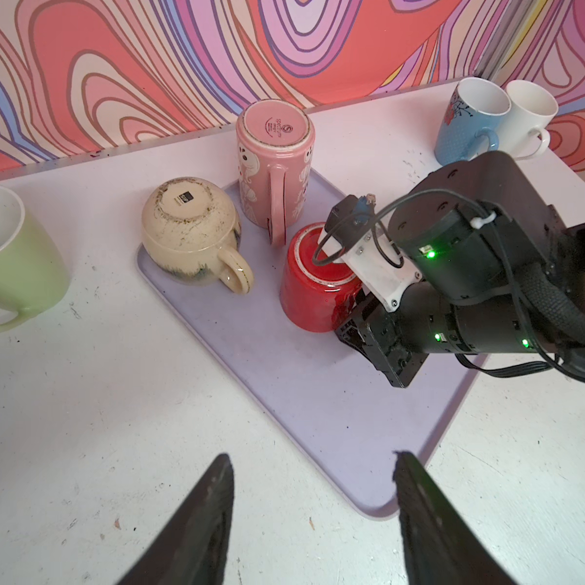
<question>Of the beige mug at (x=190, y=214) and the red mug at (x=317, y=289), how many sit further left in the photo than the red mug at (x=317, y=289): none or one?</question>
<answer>one</answer>
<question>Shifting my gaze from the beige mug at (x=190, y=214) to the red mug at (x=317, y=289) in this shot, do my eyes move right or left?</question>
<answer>right</answer>
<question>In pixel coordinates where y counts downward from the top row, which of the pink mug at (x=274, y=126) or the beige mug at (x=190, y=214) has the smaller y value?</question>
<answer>the pink mug</answer>
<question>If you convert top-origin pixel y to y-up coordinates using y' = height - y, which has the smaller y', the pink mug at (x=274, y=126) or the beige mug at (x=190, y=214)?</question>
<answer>the beige mug</answer>
